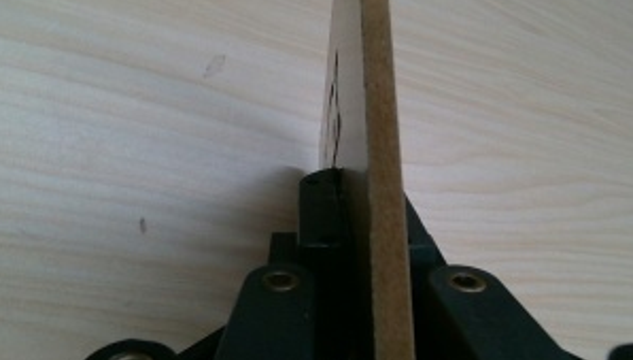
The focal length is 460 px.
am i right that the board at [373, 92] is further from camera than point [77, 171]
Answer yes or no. no
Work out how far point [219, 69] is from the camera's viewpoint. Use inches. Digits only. 8.4
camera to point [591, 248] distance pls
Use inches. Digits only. 11.0
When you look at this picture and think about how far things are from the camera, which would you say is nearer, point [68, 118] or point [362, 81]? point [362, 81]
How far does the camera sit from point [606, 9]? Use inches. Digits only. 16.0
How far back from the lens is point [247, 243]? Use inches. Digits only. 7.4
